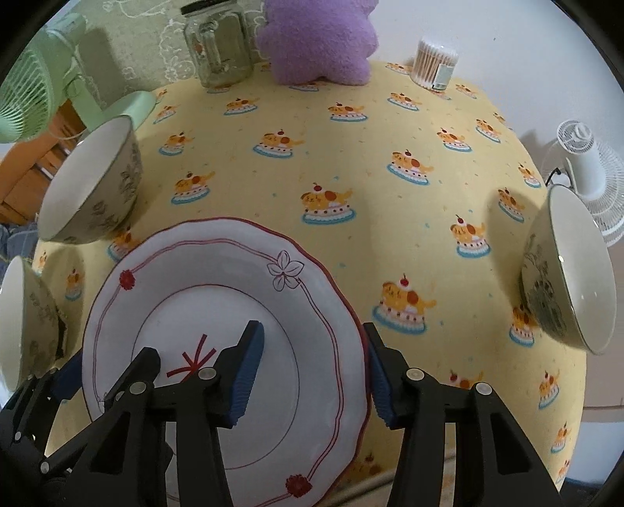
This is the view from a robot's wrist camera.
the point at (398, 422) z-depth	62 mm
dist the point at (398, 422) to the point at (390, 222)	132 mm
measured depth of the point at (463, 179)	175 mm
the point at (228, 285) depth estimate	136 mm
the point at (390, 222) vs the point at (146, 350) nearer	the point at (146, 350)
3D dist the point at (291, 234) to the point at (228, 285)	54 mm
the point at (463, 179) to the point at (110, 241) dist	330 mm
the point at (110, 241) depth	165 mm
